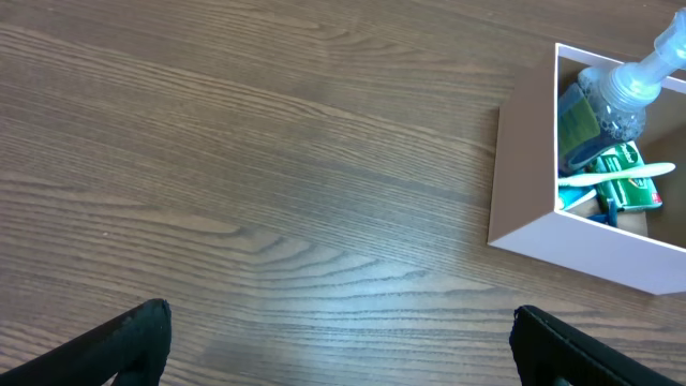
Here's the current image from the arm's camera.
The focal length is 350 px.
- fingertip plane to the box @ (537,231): 18.1 cm
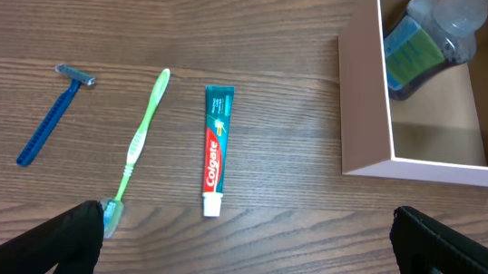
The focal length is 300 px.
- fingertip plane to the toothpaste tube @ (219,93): 24.6 cm
